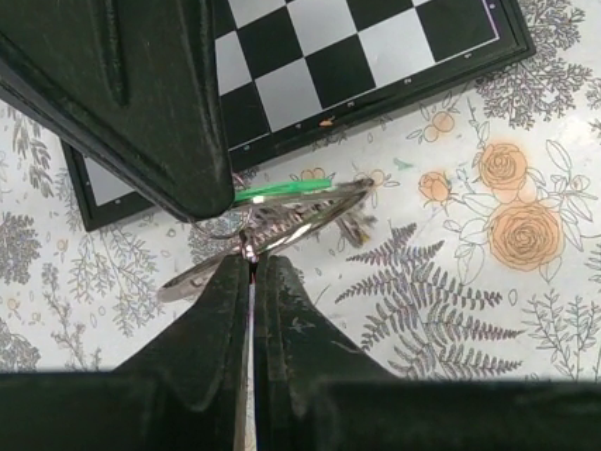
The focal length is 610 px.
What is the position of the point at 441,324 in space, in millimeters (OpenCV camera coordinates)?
(84, 59, 370)

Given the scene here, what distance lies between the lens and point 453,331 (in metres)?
0.37

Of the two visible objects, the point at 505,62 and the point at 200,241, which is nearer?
the point at 505,62

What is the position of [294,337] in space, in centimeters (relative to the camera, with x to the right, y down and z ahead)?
(-0.1, 1.7, 9.1)

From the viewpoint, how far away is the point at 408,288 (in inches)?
14.77

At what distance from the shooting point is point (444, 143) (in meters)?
0.36

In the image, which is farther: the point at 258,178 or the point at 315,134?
the point at 258,178

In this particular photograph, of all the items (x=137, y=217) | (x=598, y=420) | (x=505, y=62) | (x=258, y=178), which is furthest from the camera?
(x=137, y=217)

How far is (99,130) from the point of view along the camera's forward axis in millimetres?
129

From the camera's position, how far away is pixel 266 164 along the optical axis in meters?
0.40

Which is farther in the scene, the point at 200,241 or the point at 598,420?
the point at 200,241

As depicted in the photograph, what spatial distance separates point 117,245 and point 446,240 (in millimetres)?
237

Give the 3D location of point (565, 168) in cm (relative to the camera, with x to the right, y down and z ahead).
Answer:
(14.7, -3.2, 34.2)

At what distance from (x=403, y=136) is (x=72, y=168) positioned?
0.24 metres

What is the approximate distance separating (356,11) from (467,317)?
0.19 metres

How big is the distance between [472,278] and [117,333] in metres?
0.26

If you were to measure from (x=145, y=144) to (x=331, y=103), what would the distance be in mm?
242

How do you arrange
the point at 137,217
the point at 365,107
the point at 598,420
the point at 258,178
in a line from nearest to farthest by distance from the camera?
the point at 598,420
the point at 365,107
the point at 258,178
the point at 137,217

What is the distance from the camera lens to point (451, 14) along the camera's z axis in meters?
0.34

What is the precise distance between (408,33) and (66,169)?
277 millimetres

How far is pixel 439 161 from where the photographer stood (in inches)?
14.36

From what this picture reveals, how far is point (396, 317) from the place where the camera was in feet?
1.24

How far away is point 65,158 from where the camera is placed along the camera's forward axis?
43.3 centimetres
